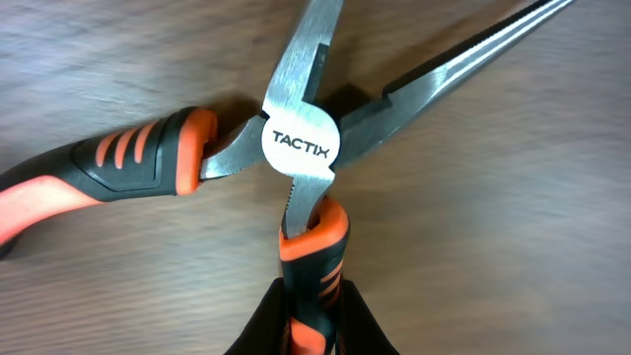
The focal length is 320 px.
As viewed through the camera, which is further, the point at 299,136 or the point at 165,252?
the point at 165,252

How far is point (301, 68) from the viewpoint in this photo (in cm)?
6.4

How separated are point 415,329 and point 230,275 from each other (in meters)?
0.06

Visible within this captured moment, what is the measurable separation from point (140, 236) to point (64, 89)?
43mm

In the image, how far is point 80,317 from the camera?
107 millimetres

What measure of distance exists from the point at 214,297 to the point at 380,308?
53 mm

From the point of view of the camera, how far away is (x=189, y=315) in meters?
0.10

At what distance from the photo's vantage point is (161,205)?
8.8cm

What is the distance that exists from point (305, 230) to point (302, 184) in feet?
0.04

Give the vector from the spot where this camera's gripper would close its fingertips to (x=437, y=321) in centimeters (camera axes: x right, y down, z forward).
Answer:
(4.0, 1.2, 0.8)

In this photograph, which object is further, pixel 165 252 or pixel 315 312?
pixel 165 252

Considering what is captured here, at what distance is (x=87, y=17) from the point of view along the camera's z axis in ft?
0.23

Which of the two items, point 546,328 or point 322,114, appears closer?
point 322,114

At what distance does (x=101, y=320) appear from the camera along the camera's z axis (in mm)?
107

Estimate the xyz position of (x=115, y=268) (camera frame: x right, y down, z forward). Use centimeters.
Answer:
(-6.1, 2.9, 9.8)

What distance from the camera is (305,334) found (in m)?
0.08

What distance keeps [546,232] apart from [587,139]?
0.03 m

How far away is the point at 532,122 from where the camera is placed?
76 millimetres

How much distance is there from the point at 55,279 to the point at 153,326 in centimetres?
3.4

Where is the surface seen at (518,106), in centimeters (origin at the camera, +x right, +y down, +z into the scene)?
(4.8, -1.7, 7.5)

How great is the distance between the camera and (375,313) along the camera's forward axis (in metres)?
0.10

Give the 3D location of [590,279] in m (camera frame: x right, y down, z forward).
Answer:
(0.082, 0.031, 0.094)

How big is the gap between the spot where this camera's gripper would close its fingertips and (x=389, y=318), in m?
0.03

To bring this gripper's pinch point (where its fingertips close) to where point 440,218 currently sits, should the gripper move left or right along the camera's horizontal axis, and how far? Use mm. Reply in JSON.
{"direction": "right", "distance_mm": 35}

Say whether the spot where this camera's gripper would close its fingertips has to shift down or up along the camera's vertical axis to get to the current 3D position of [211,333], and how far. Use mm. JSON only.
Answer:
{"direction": "down", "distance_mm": 19}
